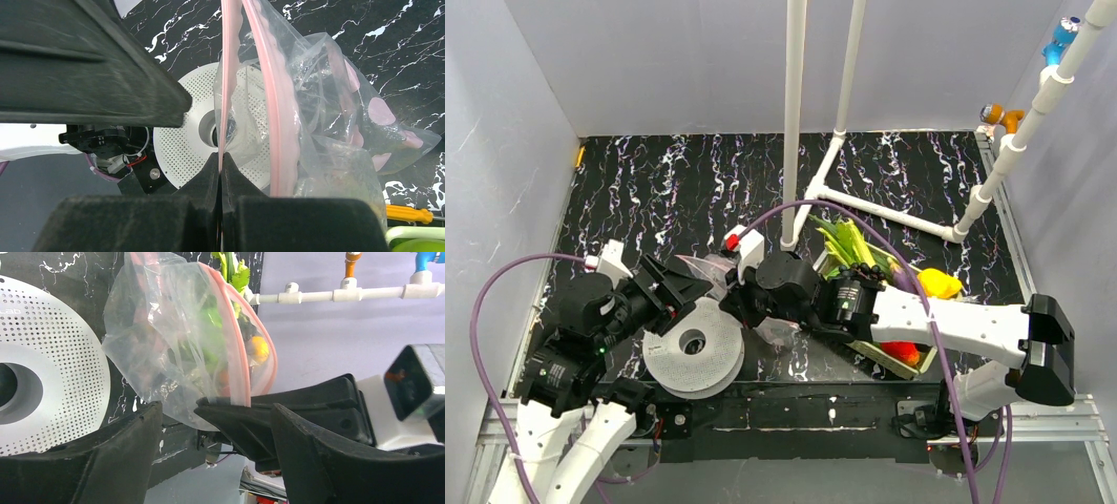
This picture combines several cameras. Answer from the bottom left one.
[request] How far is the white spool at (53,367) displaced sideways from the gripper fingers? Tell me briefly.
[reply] Around 6.4 inches to the left.
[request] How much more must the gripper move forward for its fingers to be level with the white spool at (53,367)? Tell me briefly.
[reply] About 2.8 inches.
